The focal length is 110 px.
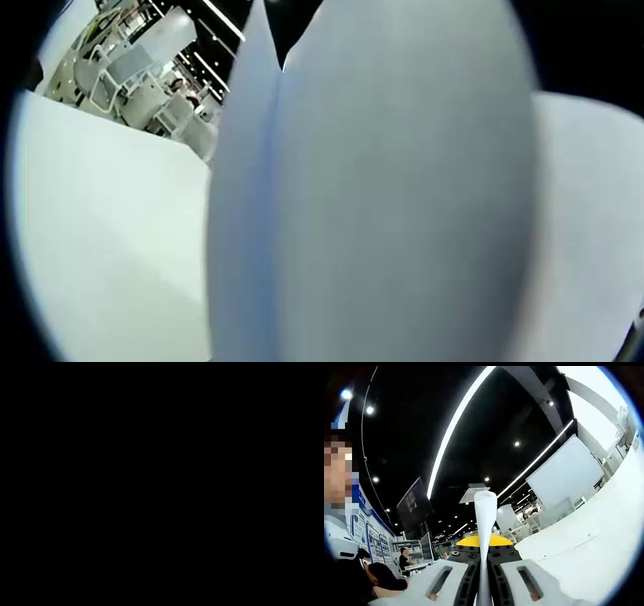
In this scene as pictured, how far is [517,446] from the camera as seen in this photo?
10.090 feet

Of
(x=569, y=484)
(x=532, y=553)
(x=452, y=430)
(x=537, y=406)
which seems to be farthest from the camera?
(x=537, y=406)

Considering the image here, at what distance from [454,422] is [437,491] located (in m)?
2.468

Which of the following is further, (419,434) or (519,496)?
(519,496)

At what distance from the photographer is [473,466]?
3095 millimetres

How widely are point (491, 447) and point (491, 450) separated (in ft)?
0.275

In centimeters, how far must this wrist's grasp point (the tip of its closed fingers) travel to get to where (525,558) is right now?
45.8

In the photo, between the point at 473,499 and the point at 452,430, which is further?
the point at 473,499

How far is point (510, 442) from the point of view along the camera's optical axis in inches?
112.78

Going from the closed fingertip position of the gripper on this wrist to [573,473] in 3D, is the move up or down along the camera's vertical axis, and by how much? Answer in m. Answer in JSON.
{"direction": "up", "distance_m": 0.207}

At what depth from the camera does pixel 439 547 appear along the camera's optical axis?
4.664 meters

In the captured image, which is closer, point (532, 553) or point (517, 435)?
point (532, 553)

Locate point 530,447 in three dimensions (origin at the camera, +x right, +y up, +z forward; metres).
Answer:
(1.639, 1.423, 3.263)

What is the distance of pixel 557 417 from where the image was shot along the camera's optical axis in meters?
2.293

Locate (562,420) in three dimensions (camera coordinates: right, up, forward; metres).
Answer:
(2.815, 2.414, 2.417)

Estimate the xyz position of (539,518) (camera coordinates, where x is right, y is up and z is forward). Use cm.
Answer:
(62.0, -34.8, 102.5)

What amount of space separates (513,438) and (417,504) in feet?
9.600

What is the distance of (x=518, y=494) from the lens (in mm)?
5423

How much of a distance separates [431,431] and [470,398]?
1.111 meters

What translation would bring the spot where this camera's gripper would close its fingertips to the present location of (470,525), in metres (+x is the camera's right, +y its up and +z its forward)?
(-0.734, -1.999, 5.259)

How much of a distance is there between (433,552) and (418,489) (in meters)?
0.561

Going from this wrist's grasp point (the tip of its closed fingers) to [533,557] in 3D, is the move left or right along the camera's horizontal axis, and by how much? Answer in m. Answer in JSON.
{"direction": "right", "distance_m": 0.217}

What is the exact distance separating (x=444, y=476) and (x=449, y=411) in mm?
1868

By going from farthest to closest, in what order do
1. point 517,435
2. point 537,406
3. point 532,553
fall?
point 517,435, point 537,406, point 532,553

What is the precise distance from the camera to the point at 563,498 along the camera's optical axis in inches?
35.71

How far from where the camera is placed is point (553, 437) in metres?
3.130

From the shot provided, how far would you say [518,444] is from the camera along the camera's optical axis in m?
3.020
